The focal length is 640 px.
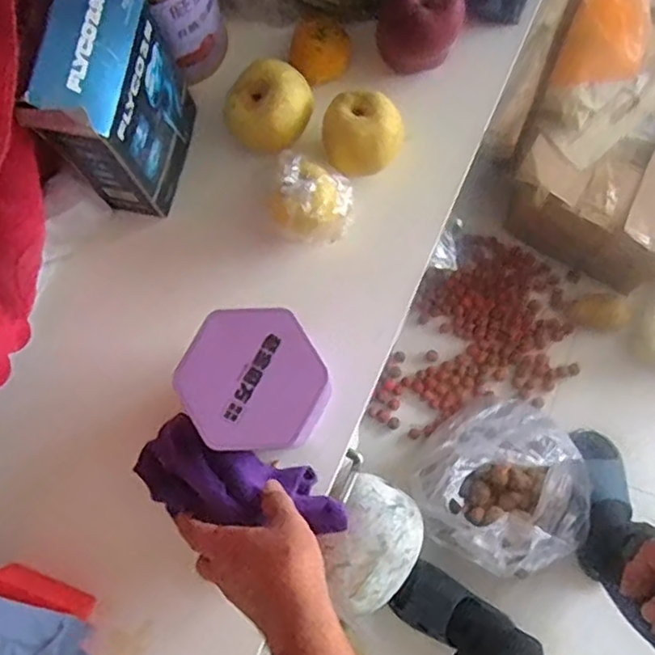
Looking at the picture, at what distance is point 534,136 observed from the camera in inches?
45.57

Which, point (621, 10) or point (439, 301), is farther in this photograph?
point (439, 301)

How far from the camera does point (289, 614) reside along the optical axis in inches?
16.75

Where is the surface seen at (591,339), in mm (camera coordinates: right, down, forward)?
(580, 26, 1405)

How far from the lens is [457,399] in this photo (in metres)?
1.37

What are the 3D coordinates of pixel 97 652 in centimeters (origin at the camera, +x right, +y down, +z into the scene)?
(-20.8, 29.4, 58.0)

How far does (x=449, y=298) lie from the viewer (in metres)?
1.37

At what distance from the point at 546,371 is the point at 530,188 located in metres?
0.40

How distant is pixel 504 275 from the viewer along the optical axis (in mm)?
1406

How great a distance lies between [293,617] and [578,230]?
1044 mm

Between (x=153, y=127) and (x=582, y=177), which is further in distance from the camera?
(x=582, y=177)

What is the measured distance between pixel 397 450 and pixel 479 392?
21.4cm

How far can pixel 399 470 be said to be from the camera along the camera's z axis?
133.4cm

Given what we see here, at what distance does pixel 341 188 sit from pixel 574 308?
3.208ft

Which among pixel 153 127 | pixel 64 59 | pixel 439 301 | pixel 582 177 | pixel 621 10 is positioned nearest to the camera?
pixel 64 59

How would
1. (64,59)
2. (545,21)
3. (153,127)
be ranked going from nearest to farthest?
(64,59)
(153,127)
(545,21)

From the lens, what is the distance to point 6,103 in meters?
0.43

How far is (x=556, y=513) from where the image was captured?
1.23 metres

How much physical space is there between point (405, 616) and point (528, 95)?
958mm

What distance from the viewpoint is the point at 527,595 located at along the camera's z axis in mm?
1360

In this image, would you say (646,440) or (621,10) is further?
(646,440)

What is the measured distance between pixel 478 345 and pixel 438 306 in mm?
118

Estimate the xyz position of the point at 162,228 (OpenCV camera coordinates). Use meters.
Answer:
(-0.178, -0.107, 0.688)
